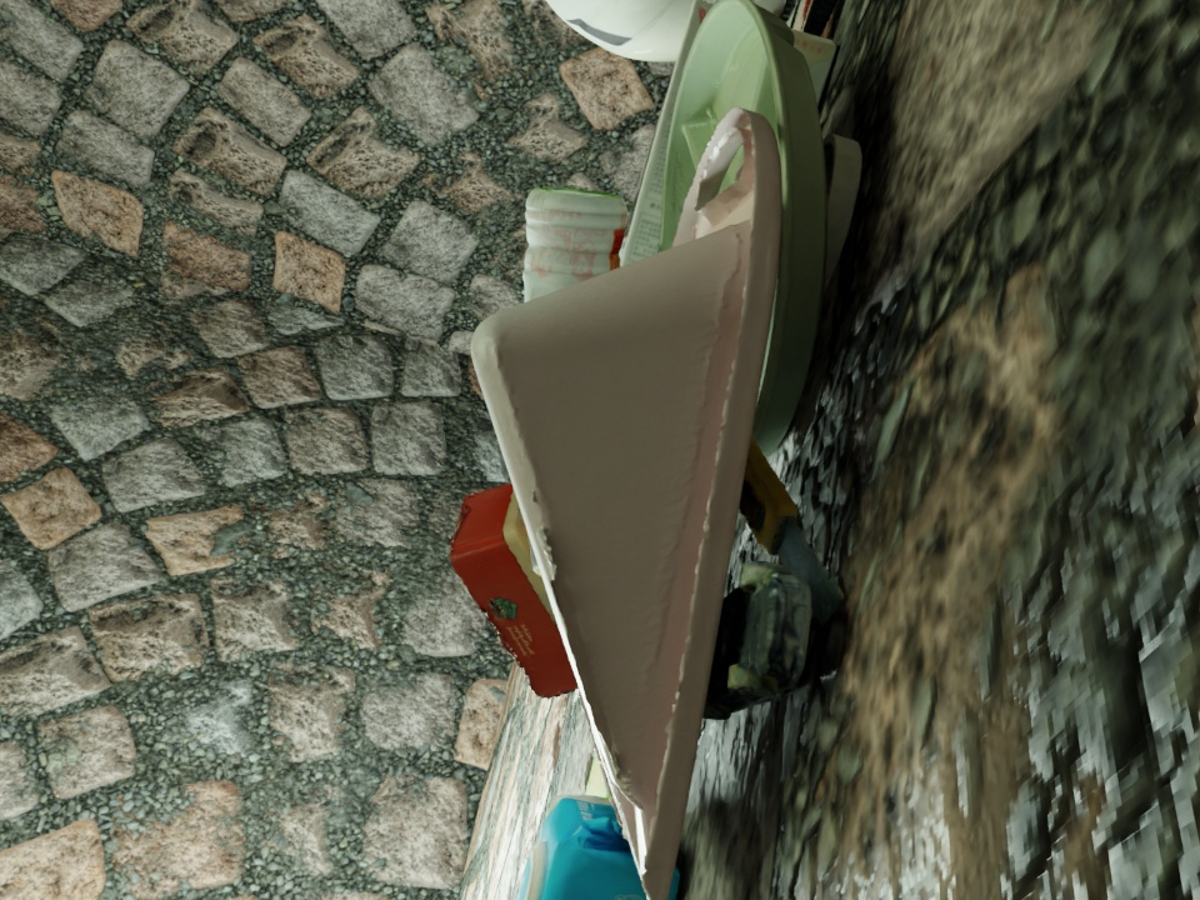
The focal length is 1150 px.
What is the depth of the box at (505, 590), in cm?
90.8
